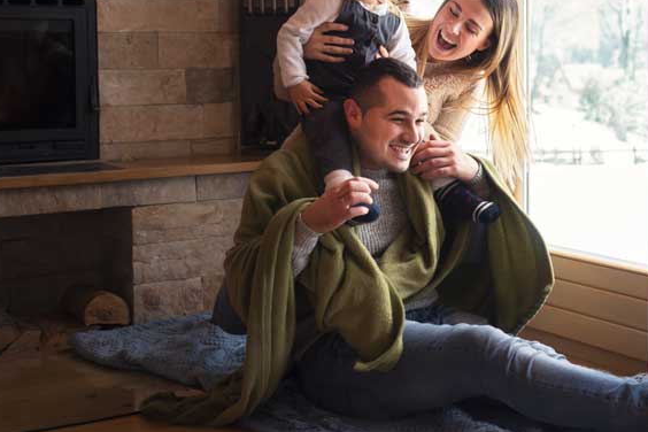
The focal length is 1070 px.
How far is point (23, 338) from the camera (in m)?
3.81
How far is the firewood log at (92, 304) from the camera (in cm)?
392.6
